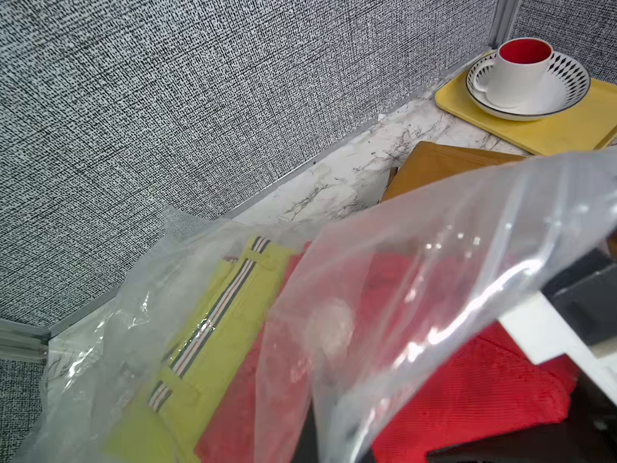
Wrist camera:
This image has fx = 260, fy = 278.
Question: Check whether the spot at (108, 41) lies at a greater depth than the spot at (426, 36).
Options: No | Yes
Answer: No

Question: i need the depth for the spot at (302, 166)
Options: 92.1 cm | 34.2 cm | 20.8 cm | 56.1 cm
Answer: 56.1 cm

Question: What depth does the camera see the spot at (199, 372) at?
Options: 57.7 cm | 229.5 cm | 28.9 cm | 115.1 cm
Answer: 28.9 cm

